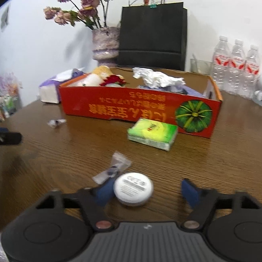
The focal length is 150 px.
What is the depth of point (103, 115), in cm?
28.2
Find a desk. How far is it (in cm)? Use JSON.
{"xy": [238, 153], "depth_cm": 21.6}
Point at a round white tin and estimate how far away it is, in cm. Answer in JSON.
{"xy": [133, 188], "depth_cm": 15.3}
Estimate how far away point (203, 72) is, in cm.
51.3
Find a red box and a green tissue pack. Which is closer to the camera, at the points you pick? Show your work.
Red box: at (139, 108), depth ~ 24.9 cm
Green tissue pack: at (152, 134), depth ~ 21.6 cm
Compare the depths: 21.6 < 24.9
Closer: green tissue pack
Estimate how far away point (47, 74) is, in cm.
86.2
